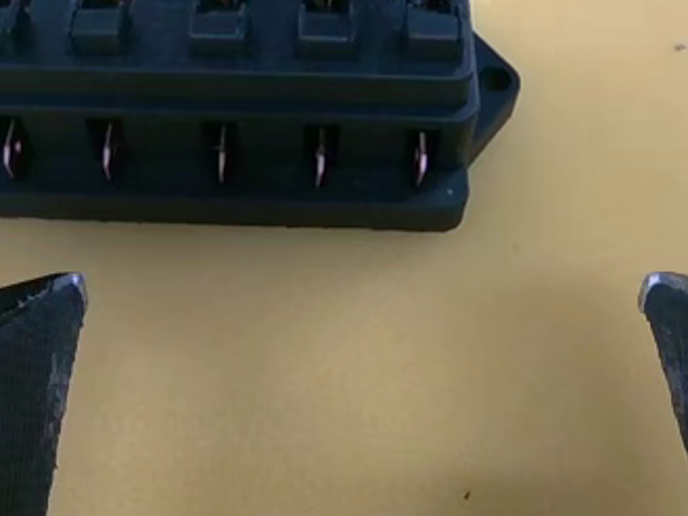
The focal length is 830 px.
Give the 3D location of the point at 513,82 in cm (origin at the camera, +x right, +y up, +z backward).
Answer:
(2.7, 2.8, -13.3)

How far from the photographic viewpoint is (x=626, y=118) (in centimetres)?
14.3

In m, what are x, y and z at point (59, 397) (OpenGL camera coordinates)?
(-0.032, -0.016, -0.091)

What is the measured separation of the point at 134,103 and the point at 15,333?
0.045 meters

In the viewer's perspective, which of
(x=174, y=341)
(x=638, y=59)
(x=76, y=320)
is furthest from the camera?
(x=638, y=59)

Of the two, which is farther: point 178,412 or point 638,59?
point 638,59

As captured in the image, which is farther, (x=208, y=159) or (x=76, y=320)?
(x=208, y=159)

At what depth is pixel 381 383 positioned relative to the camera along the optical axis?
0.119m

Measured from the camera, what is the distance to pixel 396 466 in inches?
4.44

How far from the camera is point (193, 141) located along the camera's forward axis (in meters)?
0.118

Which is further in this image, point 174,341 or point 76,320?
point 174,341

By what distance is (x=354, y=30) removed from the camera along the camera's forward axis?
0.362 ft

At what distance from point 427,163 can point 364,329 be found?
0.026m

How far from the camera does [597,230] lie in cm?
13.2

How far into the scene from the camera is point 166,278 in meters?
0.126

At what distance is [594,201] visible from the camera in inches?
5.29

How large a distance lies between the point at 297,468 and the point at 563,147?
6.9cm

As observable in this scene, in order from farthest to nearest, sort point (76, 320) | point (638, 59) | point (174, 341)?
point (638, 59) > point (174, 341) > point (76, 320)

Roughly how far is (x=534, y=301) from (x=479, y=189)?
0.021 meters

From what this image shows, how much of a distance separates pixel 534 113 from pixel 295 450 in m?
0.069

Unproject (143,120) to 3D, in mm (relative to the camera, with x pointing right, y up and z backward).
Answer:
(-28, 20, -114)

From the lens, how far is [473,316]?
124mm
